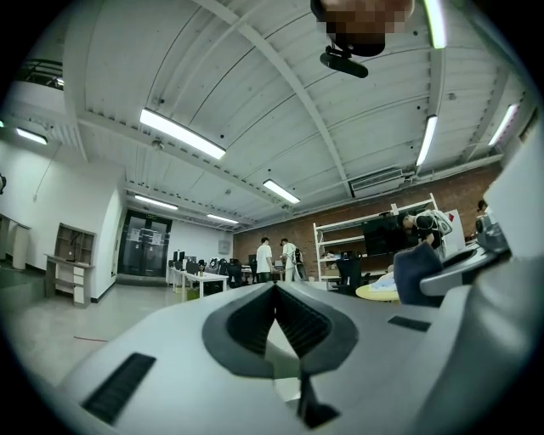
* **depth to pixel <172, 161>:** 2.08m
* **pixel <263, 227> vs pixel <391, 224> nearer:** Pixel <391, 224>
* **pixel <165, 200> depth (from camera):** 3.11m
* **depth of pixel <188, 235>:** 4.65m
